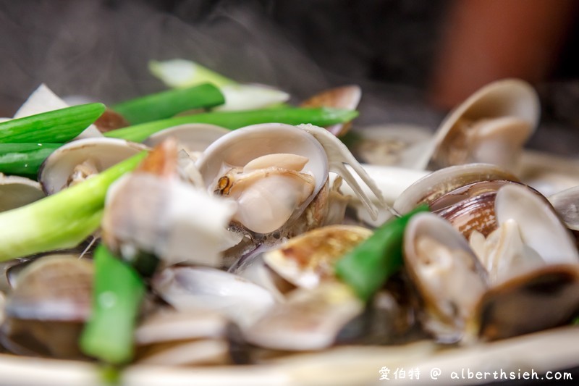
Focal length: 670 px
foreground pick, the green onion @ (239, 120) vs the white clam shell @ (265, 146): the white clam shell
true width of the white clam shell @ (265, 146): 3.3 centimetres
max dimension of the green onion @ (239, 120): 7.9 centimetres
